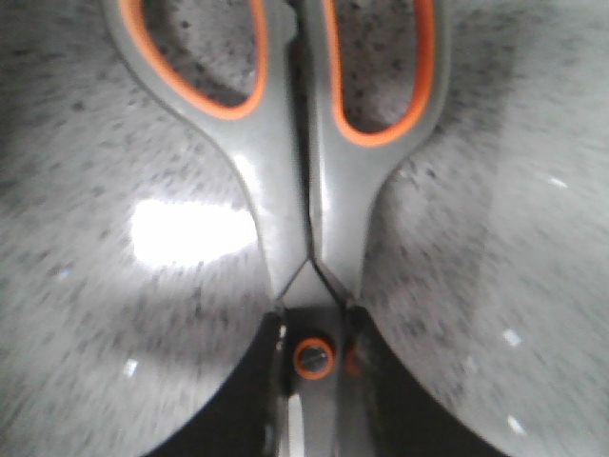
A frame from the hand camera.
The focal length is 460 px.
Prompt: Quick one: the point at 384,216 or the scissors at 305,190, which is farther out from the camera?
Response: The point at 384,216

Prompt: Quick one: the point at 304,65 or the point at 107,101, which is farther out from the camera?
Response: The point at 107,101

Prompt: Quick one: the point at 587,407 or the point at 419,85, which is farther out from the camera?
Response: The point at 587,407

Prompt: How far does the camera sit from the point at 251,310? Roughly is fine.
Response: About 14 cm

Prompt: What's the spatial distance between the scissors at 305,190 and the point at 384,216? Roughly is fine.
Response: About 4 cm

Prompt: How far is the point at 73,340 from where the picture was taken? Roughly is fine.
Response: About 14 cm

